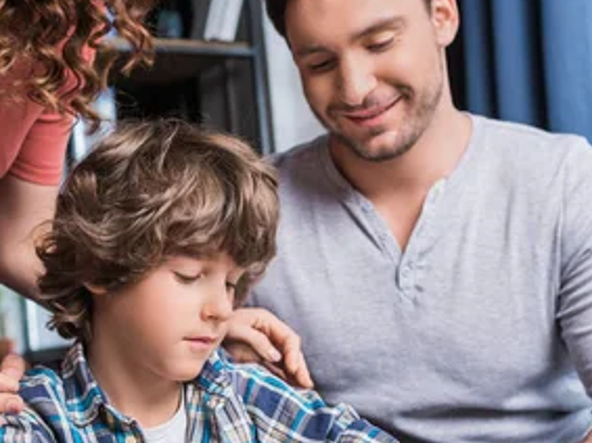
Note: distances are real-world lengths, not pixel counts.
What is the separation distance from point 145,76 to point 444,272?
6.86ft

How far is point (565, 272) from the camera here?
4.87ft

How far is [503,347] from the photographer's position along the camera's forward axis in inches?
58.8

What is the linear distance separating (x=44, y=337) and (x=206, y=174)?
7.48 ft

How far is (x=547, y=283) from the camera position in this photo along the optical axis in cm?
149

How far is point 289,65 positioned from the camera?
3439mm

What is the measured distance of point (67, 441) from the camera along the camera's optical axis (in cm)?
114

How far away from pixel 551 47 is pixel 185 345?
169cm

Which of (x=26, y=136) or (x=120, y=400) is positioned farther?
(x=26, y=136)

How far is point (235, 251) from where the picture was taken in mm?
1240

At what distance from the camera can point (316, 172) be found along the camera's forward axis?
1.65 metres

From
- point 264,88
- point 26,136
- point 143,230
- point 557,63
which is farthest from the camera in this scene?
point 264,88

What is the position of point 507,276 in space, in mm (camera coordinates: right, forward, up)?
(243, 1504, -64)

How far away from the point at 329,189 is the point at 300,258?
0.34 ft

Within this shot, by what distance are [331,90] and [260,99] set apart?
172cm

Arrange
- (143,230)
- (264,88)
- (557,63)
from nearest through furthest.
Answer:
(143,230) → (557,63) → (264,88)

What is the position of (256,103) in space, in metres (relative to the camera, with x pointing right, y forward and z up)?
(-0.10, 3.35, 0.31)

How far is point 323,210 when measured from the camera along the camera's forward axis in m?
1.61

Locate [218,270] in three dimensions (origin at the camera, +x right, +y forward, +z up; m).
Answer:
(-0.08, 1.24, -0.05)

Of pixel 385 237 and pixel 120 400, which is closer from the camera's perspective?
pixel 120 400

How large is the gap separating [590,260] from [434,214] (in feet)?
0.64

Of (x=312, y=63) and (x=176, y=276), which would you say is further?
(x=312, y=63)

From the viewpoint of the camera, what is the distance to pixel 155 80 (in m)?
3.55
